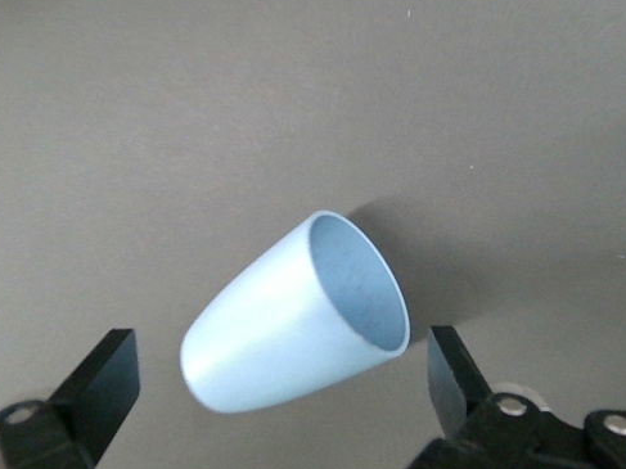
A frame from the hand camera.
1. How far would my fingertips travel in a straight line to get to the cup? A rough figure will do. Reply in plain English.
Measured from the fingertips, the cup is 4 cm away.
